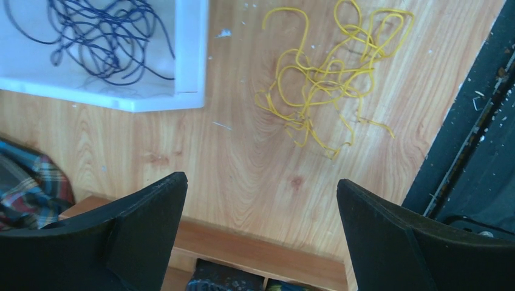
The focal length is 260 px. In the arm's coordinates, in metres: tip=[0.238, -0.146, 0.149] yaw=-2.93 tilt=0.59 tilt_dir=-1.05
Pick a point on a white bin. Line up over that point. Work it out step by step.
White bin: pixel (31, 76)
Where the gripper would land: (288, 127)
Error right in the picture ≈ -0.230 m
Error up in the picture ≈ 0.050 m
Picture right, in the arm's axes = (cos(yaw), sin(yaw)) = (cos(-2.93), sin(-2.93)) = (-0.978, -0.210)
Picture up, in the arm's axes = (-sin(yaw), cos(yaw)) = (0.210, -0.978)
Move = error right · picture right + error up · picture up = -0.230 · (-0.978, -0.210) + 0.050 · (0.210, -0.978) = (0.235, -0.001) m
New position = tip + move = (0.238, -0.146) + (0.235, -0.001) = (0.473, -0.147) m
Distance to move = √(0.235² + (-0.001)²) = 0.235 m
Lined up before moving (within 0.02 m)? 0.235 ≥ 0.02, so no
